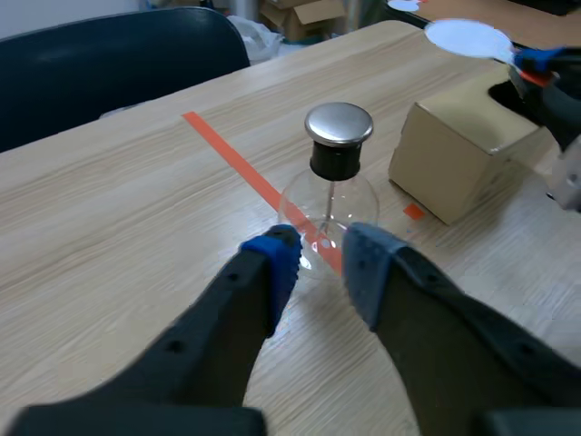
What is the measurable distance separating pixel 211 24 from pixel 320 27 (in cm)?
175.1

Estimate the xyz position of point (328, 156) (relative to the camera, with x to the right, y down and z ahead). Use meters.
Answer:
(0.025, -0.050, 0.260)

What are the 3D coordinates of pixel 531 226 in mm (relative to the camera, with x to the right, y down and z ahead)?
(270, 2, 400)

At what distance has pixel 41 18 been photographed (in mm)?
1574

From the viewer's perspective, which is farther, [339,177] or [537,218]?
[537,218]

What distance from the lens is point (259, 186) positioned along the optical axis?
0.43m

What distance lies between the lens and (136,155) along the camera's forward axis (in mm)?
456

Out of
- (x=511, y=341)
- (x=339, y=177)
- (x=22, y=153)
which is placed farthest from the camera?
(x=22, y=153)

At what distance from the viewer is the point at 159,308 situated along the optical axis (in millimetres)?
324

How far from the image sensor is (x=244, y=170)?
0.44 m

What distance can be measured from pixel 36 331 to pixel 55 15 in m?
1.86

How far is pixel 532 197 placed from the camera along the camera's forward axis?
43.0 cm

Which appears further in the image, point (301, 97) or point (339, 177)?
point (301, 97)

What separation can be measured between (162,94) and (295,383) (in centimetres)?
51.9

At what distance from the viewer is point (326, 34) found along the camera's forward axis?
2.14m

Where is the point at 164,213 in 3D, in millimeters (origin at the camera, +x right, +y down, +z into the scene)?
(-143, -14, 395)

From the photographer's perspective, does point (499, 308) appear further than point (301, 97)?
No

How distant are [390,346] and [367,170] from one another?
371 mm

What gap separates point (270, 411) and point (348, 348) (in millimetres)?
82

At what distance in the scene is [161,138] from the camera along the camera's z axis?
47.9 cm

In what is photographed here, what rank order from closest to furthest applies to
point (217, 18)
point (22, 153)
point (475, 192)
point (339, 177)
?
point (339, 177) → point (475, 192) → point (22, 153) → point (217, 18)

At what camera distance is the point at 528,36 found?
71.6 cm

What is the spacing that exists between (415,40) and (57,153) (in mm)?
655
